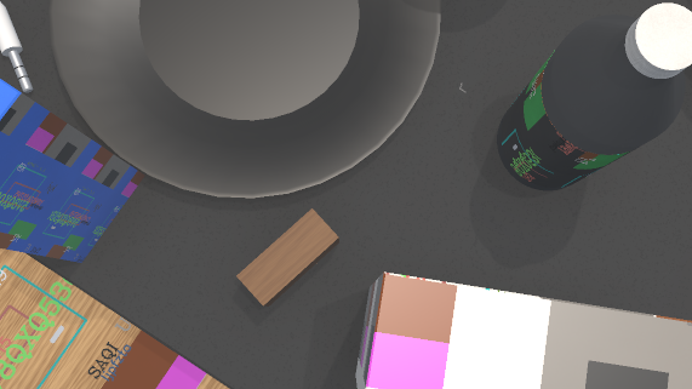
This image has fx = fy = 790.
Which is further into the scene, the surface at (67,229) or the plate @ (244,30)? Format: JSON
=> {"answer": "plate @ (244,30)"}
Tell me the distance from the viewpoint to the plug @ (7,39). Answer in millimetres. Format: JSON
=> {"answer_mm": 541}
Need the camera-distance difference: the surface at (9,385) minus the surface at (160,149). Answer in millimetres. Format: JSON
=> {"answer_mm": 620}
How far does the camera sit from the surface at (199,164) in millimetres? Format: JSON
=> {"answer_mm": 527}
